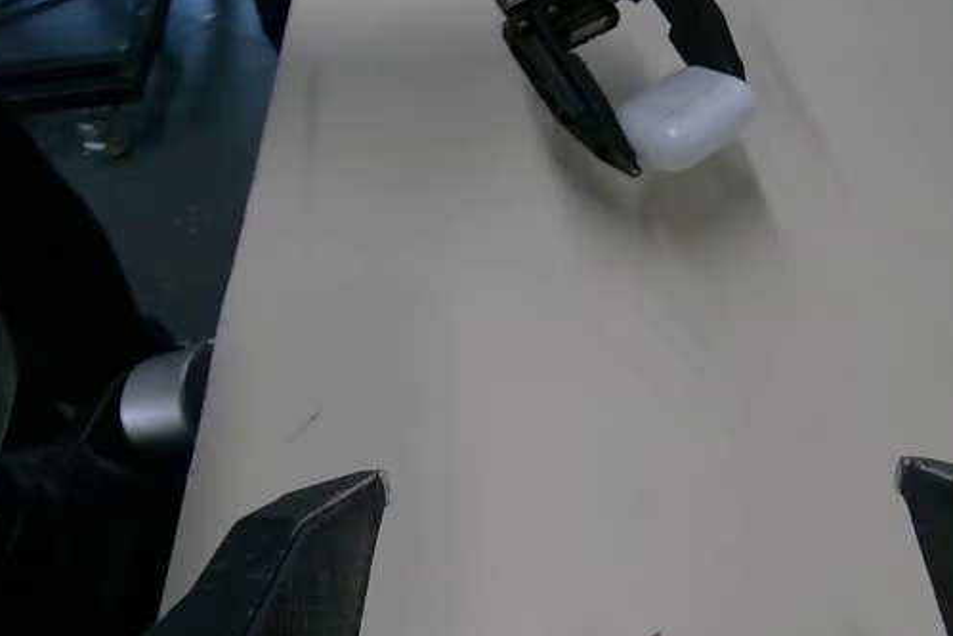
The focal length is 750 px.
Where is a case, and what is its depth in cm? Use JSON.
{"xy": [692, 115], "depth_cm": 28.0}
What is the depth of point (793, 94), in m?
0.362
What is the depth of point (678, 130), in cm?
27.8
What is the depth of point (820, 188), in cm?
33.0
